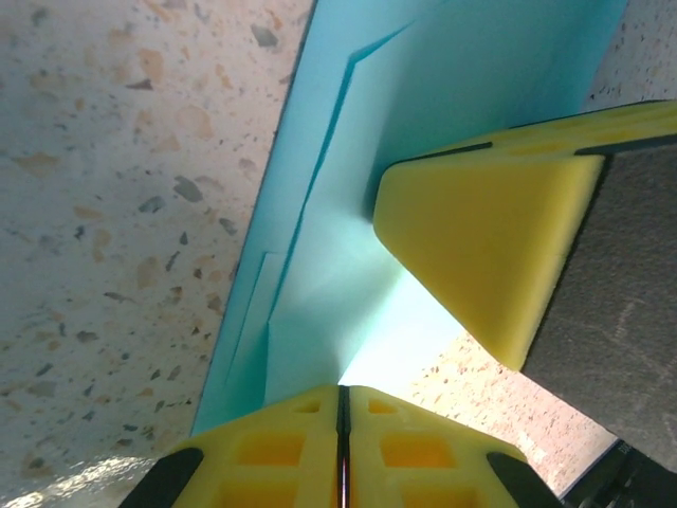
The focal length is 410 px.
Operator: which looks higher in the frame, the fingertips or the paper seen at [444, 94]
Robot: The paper seen at [444, 94]
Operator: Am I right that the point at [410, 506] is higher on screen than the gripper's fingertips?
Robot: No
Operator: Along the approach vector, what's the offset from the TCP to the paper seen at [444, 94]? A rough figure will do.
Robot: Roughly 3 centimeters
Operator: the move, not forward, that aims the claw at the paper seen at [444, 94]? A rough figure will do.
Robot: 2 centimeters right, then 6 centimeters up
